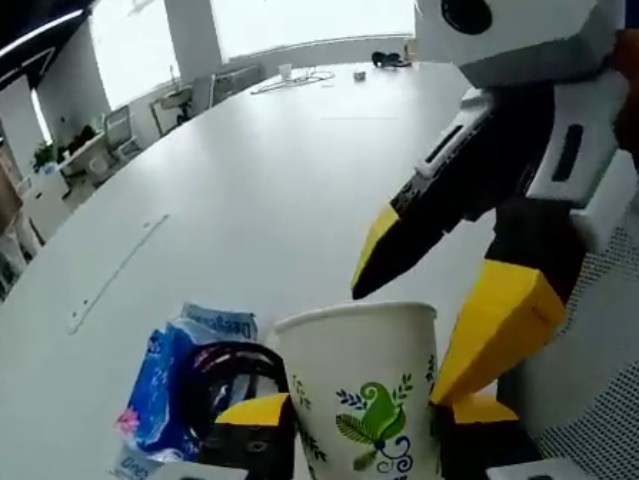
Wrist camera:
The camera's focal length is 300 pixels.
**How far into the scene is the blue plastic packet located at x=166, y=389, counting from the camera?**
Roughly 21.9 cm.

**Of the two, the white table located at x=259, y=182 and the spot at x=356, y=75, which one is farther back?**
The spot at x=356, y=75.

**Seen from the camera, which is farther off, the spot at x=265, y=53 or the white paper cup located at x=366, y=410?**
The spot at x=265, y=53.

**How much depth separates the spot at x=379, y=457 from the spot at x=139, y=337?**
Roughly 24.6 cm.

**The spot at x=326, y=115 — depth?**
Roughly 80.5 cm.

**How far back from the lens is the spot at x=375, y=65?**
Roughly 144.1 cm.

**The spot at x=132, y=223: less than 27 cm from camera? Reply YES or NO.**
NO.

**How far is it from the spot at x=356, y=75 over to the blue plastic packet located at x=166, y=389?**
Roughly 132.2 cm.

